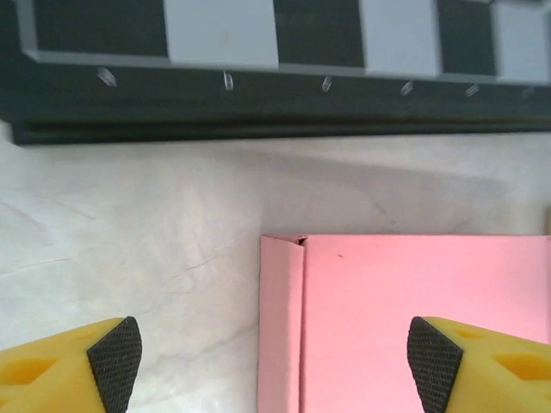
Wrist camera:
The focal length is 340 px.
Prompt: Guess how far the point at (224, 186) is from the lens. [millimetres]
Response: 160mm

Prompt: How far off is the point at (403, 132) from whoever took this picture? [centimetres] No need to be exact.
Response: 19cm

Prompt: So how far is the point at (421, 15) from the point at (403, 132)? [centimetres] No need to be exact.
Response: 6cm

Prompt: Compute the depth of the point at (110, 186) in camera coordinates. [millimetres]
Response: 143mm

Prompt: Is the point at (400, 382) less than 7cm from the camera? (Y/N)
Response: N

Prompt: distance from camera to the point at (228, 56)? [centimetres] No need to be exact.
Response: 12cm

